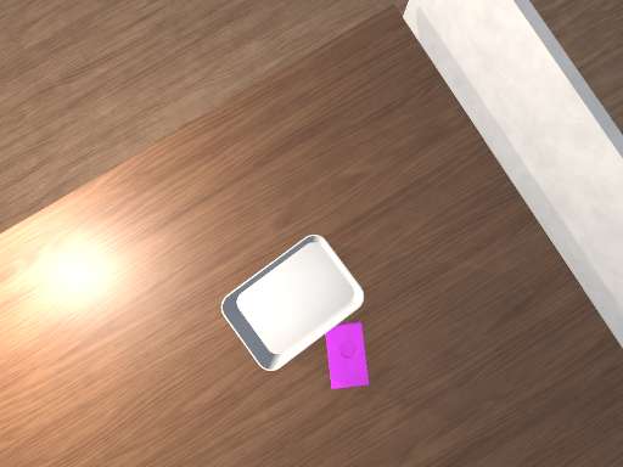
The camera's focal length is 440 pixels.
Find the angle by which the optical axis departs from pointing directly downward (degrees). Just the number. 5
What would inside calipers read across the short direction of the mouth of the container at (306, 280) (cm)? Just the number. 13.1
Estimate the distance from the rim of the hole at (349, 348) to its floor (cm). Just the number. 1.0
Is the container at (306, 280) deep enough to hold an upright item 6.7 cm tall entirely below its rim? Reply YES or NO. YES
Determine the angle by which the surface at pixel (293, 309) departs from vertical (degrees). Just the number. 90
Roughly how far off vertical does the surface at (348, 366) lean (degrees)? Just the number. 90
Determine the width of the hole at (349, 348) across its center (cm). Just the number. 3.3
